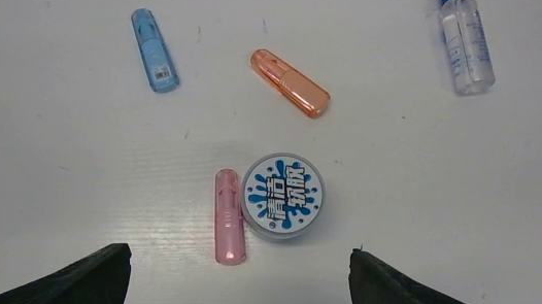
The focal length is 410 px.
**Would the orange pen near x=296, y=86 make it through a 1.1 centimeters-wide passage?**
No.

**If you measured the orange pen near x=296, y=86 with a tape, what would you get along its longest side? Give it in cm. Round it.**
9

